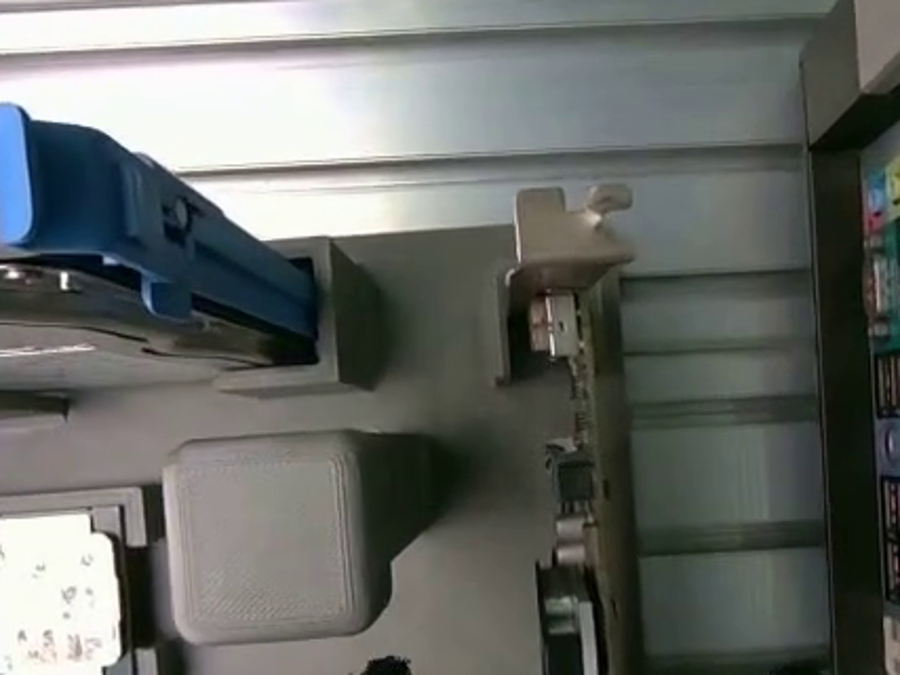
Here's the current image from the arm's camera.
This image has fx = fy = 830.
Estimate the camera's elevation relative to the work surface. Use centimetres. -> It's 26.1 cm up.
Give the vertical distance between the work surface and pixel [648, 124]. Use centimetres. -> Its height is 0.0 cm.
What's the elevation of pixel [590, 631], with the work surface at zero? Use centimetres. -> It's 8.2 cm up.
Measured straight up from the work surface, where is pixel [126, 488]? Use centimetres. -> It's 1.8 cm up.
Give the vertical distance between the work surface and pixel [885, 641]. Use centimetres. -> It's 1.9 cm up.
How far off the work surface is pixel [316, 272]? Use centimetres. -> It's 4.4 cm up.
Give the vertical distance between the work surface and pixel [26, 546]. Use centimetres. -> Its height is 2.3 cm.
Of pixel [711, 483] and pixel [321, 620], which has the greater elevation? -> It's pixel [321, 620].
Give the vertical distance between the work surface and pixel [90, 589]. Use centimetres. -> Its height is 2.3 cm.
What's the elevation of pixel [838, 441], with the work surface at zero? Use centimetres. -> Its height is 1.8 cm.
